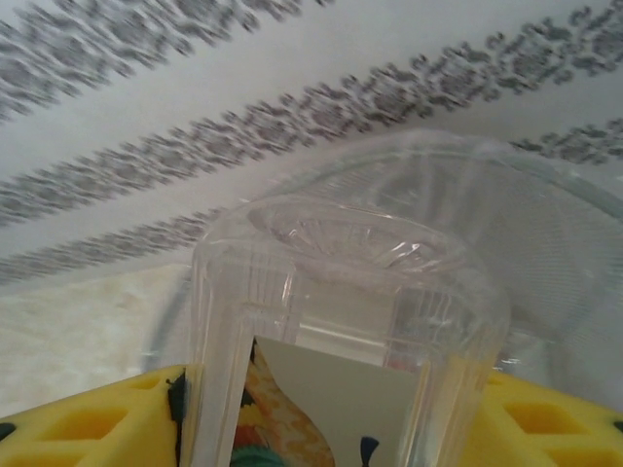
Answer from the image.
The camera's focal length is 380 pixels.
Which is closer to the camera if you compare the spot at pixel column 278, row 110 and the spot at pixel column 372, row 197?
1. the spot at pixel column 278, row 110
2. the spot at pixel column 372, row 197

2

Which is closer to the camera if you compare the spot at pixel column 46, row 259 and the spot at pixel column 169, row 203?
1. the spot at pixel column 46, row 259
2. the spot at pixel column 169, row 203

2

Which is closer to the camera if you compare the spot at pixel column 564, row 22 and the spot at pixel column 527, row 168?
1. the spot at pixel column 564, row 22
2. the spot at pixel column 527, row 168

2

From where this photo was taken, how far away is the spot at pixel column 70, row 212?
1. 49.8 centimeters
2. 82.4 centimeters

1

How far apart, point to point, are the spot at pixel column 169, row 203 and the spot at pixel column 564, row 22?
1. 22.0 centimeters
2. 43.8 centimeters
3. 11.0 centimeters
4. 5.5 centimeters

2

